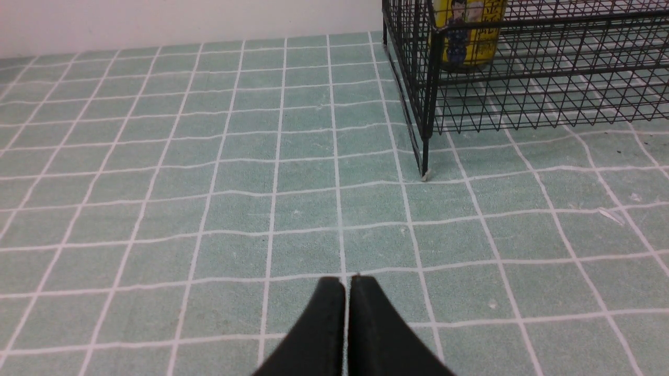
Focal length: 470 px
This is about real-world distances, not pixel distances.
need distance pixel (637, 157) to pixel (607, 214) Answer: 7.5 centimeters
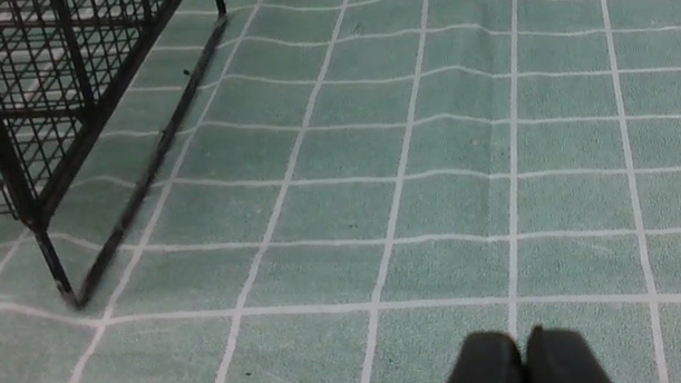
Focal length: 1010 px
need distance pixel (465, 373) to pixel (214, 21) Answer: 48.1 centimeters
